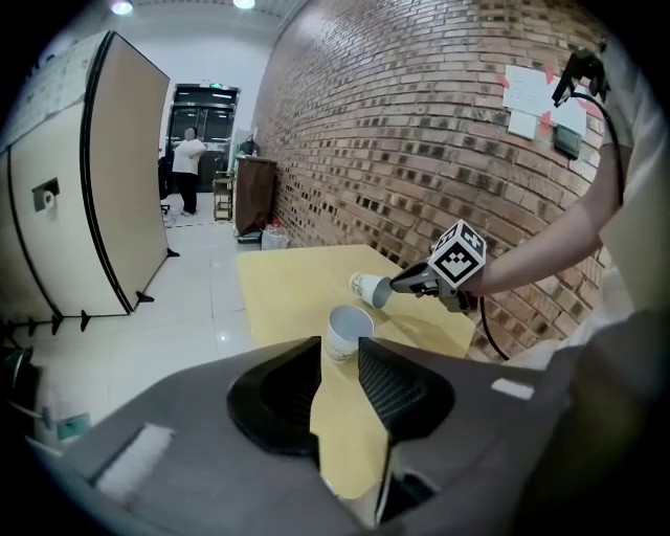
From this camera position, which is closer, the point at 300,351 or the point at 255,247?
the point at 300,351

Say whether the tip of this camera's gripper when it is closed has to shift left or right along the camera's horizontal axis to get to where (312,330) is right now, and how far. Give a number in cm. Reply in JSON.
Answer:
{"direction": "left", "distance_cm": 5.7}

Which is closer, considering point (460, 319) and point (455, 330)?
point (455, 330)

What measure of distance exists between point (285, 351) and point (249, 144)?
325.7 centimetres

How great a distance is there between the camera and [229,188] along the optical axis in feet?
7.676

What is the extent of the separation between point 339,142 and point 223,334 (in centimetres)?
146.8

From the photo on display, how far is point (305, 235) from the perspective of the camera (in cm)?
133.9

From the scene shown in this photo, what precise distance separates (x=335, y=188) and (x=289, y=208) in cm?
76.4

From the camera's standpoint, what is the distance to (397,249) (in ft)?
2.240

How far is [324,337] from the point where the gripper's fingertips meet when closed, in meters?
0.211

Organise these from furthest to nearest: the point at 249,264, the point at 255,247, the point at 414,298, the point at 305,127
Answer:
1. the point at 255,247
2. the point at 305,127
3. the point at 414,298
4. the point at 249,264

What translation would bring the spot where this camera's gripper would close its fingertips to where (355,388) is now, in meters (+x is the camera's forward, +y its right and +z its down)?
(0.110, 0.022, 0.156)

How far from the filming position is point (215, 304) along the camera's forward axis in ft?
3.445

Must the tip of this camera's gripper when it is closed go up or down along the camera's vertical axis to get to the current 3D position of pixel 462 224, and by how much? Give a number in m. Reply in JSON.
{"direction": "up", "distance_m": 0.116}

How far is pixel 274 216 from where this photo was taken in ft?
6.376

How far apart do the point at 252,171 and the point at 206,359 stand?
1.677m

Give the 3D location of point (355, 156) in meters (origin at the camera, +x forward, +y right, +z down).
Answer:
(0.787, 0.103, -0.595)

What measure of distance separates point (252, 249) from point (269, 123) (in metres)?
2.132

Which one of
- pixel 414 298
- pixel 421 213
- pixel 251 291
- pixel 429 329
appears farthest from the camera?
pixel 421 213

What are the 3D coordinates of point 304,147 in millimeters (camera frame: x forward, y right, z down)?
(1198, -289, -1018)

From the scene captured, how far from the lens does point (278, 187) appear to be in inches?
68.56

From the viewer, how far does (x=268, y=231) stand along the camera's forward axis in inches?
56.81

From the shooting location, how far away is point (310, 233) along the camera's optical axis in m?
1.267

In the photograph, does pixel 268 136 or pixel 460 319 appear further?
pixel 268 136

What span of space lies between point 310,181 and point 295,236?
1.748 ft

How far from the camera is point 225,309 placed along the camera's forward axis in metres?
1.044

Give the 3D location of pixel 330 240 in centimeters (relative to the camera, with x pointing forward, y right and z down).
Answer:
(106.8, -4.6, -15.2)
